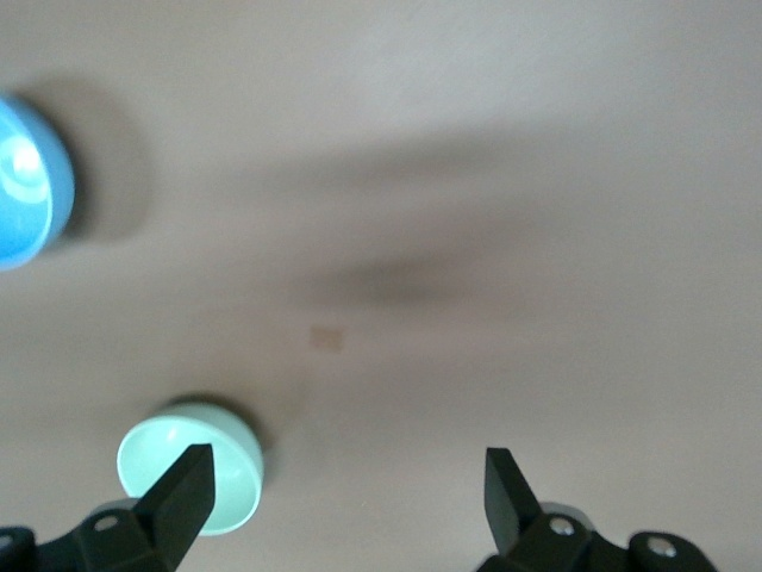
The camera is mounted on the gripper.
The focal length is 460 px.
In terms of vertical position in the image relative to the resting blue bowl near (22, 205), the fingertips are further down.
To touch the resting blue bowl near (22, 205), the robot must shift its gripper 28 centimeters to the left, 10 centimeters up and 22 centimeters forward.
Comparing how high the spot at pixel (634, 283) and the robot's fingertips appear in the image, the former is higher.
